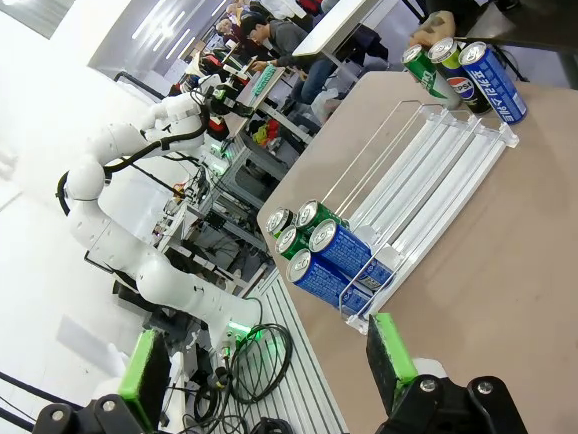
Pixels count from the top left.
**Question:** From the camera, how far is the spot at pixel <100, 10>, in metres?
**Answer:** about 3.180 m

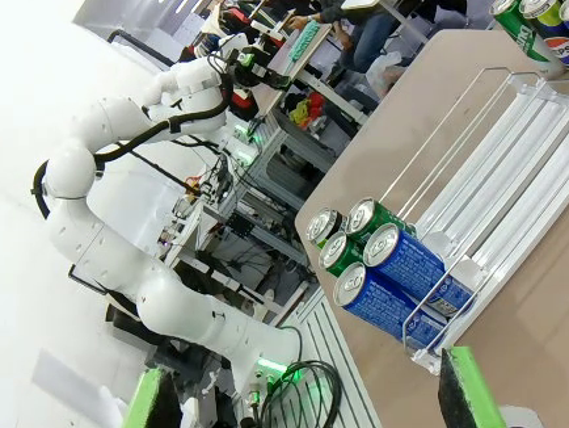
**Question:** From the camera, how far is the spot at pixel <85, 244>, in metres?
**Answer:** about 0.910 m

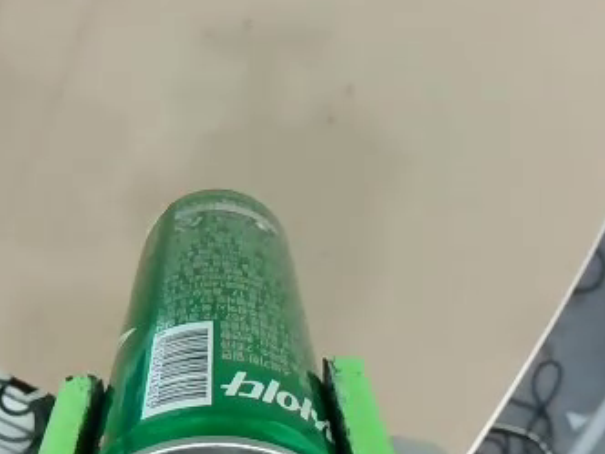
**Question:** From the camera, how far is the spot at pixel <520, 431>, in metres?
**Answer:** about 1.488 m

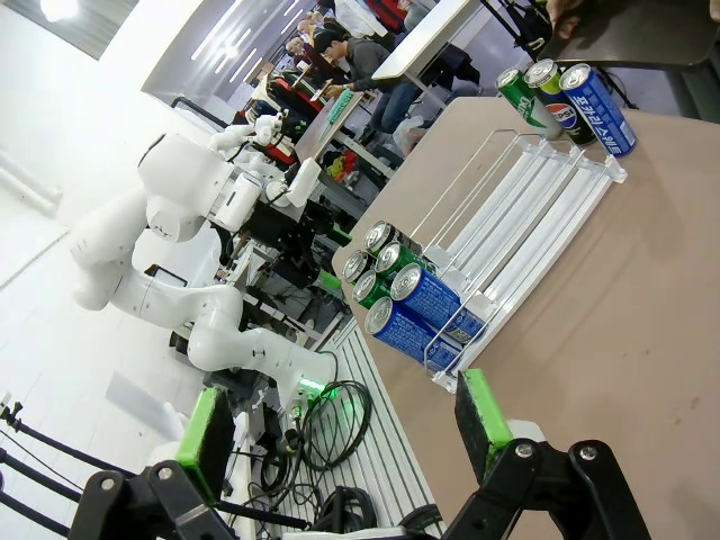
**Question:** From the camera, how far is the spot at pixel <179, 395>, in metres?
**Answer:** about 3.243 m

